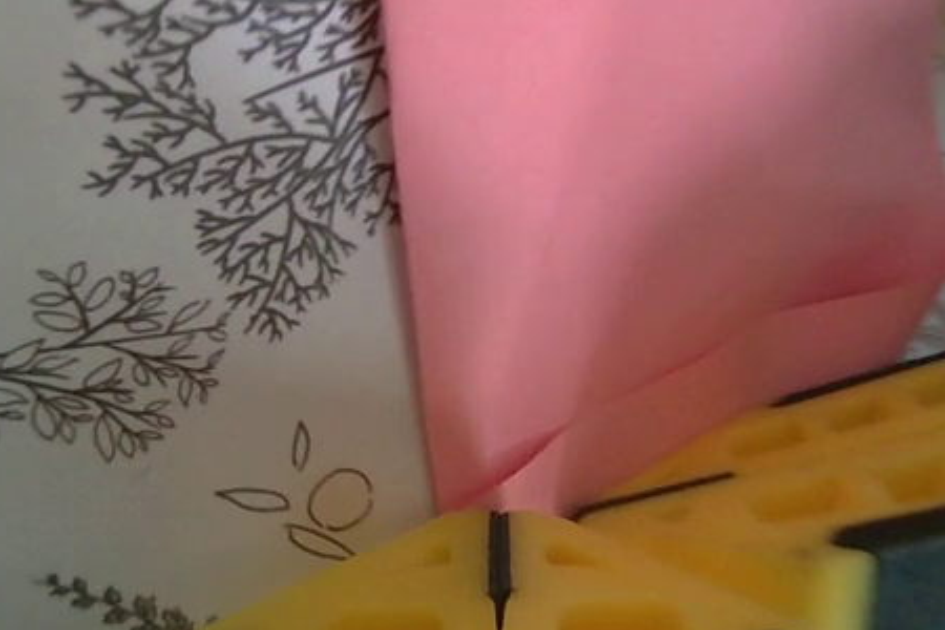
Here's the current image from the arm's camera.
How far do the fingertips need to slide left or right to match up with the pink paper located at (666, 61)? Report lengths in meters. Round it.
Right: 0.02m
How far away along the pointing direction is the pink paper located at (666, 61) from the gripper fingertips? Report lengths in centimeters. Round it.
3cm
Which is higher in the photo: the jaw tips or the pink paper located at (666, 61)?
The pink paper located at (666, 61)
